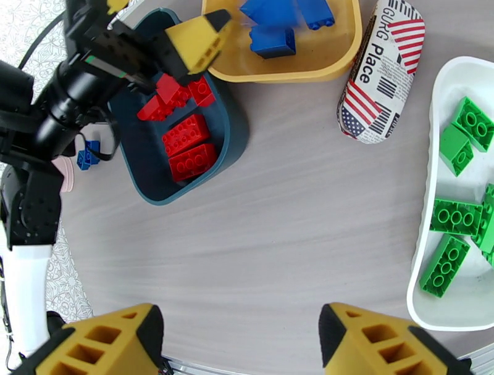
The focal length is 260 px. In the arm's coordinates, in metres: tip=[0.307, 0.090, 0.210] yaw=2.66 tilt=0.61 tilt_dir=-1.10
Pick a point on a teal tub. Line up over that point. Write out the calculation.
Teal tub: at (234, 129)
Going straight down, the gripper lands at: (340, 212)
Error right in the picture ≈ -0.094 m
Error up in the picture ≈ 0.083 m
Picture right, in the arm's axes = (cos(yaw), sin(yaw)) = (cos(2.66), sin(2.66)) = (-0.886, 0.463)
Picture up, in the arm's axes = (-sin(yaw), cos(yaw)) = (-0.463, -0.886)
Move = error right × picture right + error up × picture up = -0.094 × (-0.886, 0.463) + 0.083 × (-0.463, -0.886) = (0.045, -0.117) m
Target = tip + move = (0.307, 0.090) + (0.045, -0.117) = (0.352, -0.027) m
Distance to move = √(0.045² + (-0.117)²) = 0.125 m
Lined up to begin with (within 0.02 m)? 0.125 ≥ 0.02, so no
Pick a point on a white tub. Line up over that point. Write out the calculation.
White tub: at (430, 185)
Going straight down, the gripper lands at: (340, 212)
Error right in the picture ≈ 0.085 m
Error up in the picture ≈ 0.041 m
Picture right, in the arm's axes = (cos(yaw), sin(yaw)) = (cos(2.66), sin(2.66)) = (-0.886, 0.463)
Picture up, in the arm's axes = (-sin(yaw), cos(yaw)) = (-0.463, -0.886)
Move = error right × picture right + error up × picture up = 0.085 × (-0.886, 0.463) + 0.041 × (-0.463, -0.886) = (-0.094, 0.003) m
Target = tip + move = (0.307, 0.090) + (-0.094, 0.003) = (0.213, 0.093) m
Distance to move = √((-0.094)² + 0.003²) = 0.094 m
Lined up to begin with (within 0.02 m)? 0.094 ≥ 0.02, so no
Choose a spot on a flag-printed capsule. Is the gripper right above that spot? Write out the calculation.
Flag-printed capsule: at (380, 73)
Going straight down, the gripper lands at: (340, 212)
Error right in the picture ≈ 0.044 m
Error up in the picture ≈ 0.136 m
Picture right, in the arm's axes = (cos(yaw), sin(yaw)) = (cos(2.66), sin(2.66)) = (-0.886, 0.463)
Picture up, in the arm's axes = (-sin(yaw), cos(yaw)) = (-0.463, -0.886)
Move = error right × picture right + error up × picture up = 0.044 × (-0.886, 0.463) + 0.136 × (-0.463, -0.886) = (-0.102, -0.100) m
Target = tip + move = (0.307, 0.090) + (-0.102, -0.100) = (0.205, -0.010) m
Distance to move = √((-0.102)² + (-0.100)²) = 0.143 m
Lined up (within 0.02 m)? 0.143 ≥ 0.02, so no
